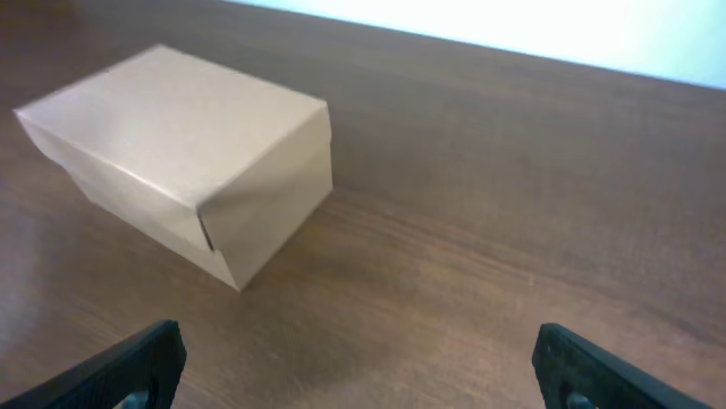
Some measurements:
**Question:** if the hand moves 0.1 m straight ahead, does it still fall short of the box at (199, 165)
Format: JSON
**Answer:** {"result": true}

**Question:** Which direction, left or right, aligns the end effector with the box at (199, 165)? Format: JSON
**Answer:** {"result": "left"}

